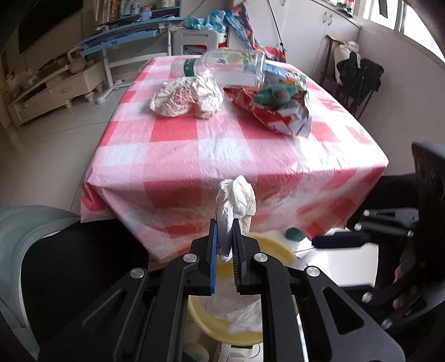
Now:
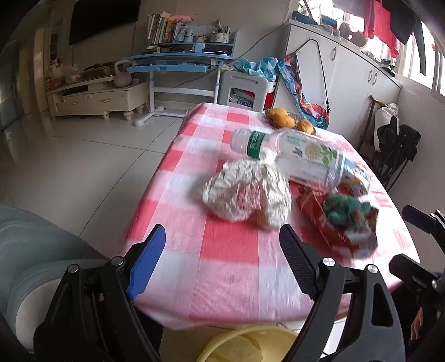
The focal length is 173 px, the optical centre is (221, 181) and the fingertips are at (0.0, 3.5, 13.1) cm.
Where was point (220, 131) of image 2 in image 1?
[167, 72]
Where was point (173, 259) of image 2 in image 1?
[130, 148]
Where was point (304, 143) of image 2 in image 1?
[227, 54]
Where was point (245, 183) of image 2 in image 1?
[179, 87]
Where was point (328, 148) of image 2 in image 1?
[247, 54]
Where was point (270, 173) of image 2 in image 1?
[199, 78]
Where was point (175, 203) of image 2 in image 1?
[131, 118]
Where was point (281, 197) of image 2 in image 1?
[210, 91]
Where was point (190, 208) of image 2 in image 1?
[142, 117]
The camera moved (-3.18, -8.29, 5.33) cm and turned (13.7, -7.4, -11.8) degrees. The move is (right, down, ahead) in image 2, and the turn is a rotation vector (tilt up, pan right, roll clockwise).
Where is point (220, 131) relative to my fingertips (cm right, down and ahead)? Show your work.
In image 1: (167, 72)
Lens distortion: too large to triangulate
Depth by eye ≈ 34.4 cm
Right of the camera ≈ -0.2 cm
Down from the camera ≈ -10.2 cm
From the fingertips = (right, down, depth) − fingertips = (-0.2, -10.2, 34.4) − (0.0, 3.5, 13.1) = (-0.2, -13.7, 21.3) cm
Is that point where the fingertips would close? no
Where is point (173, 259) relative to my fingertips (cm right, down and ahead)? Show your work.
In image 1: (130, 148)
Lens distortion: too large to triangulate
Depth by eye ≈ 14.0 cm
Right of the camera ≈ -4.3 cm
Down from the camera ≈ 7.1 cm
From the fingertips = (right, down, depth) − fingertips = (-4.3, 7.1, 14.0) − (0.0, 3.5, 13.1) = (-4.3, 3.6, 0.9) cm
Is that point where the fingertips would close? no
